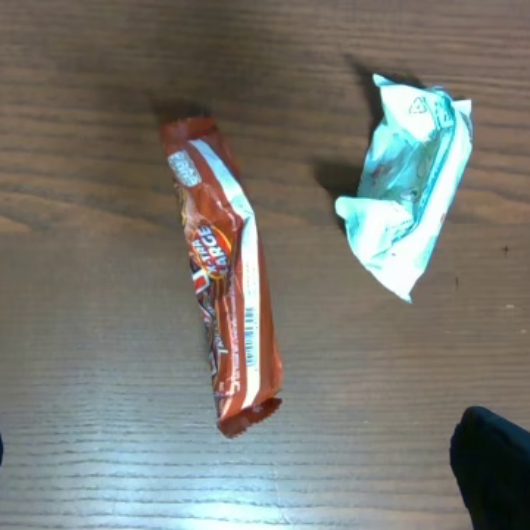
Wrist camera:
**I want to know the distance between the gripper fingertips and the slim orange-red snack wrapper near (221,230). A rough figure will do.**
Something like 7in.

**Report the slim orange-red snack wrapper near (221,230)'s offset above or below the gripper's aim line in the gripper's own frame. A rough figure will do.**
Go 1in down.

